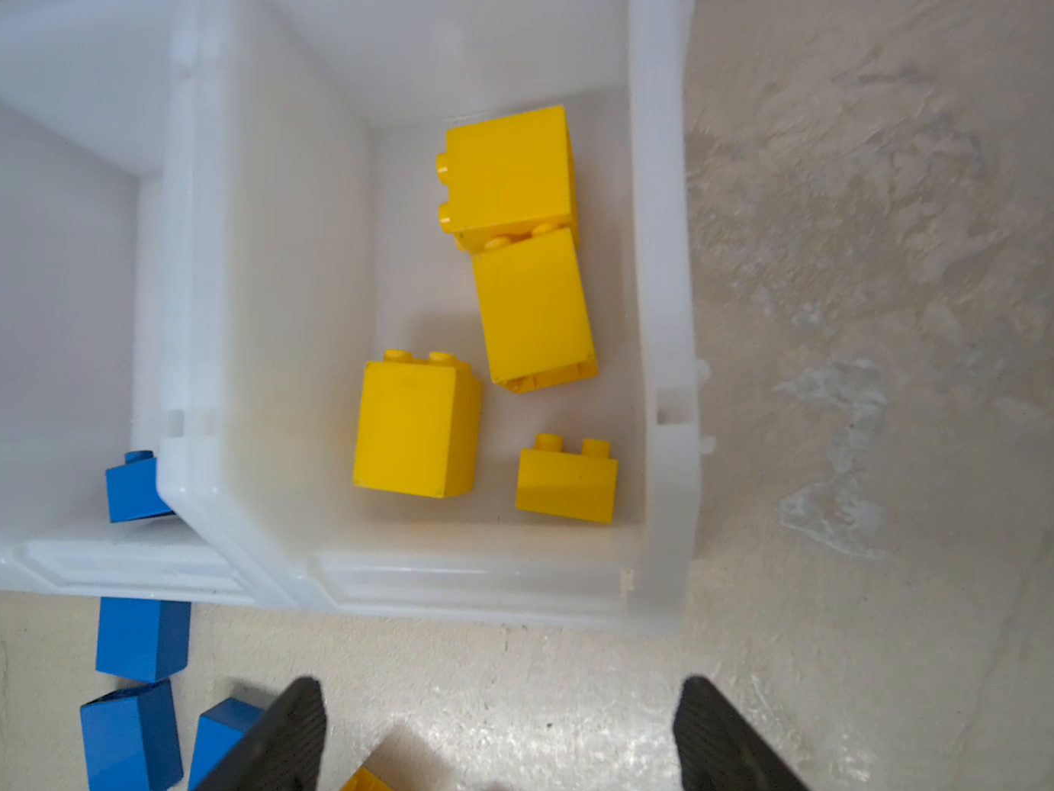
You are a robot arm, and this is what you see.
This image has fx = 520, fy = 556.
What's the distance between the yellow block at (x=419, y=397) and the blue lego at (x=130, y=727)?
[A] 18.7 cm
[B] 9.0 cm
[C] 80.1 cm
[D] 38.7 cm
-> [A]
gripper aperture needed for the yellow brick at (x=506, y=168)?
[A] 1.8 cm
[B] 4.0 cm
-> [B]
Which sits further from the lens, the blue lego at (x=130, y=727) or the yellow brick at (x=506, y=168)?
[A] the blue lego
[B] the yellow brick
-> [A]
